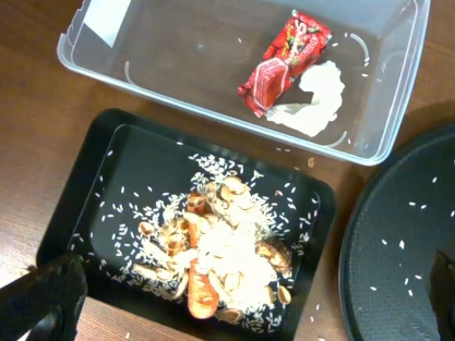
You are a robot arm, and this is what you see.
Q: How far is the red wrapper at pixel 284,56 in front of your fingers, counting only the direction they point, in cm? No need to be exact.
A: roughly 34 centimetres
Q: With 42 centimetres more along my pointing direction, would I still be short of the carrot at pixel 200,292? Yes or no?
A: no
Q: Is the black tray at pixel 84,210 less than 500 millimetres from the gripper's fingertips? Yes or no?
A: yes
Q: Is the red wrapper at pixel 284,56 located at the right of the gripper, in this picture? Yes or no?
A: yes
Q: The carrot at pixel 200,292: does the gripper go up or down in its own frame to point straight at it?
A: down
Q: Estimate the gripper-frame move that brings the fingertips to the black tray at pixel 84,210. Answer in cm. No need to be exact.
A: left 19 centimetres, down 17 centimetres and forward 25 centimetres
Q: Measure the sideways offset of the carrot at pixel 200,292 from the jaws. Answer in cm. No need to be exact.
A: left 6 centimetres
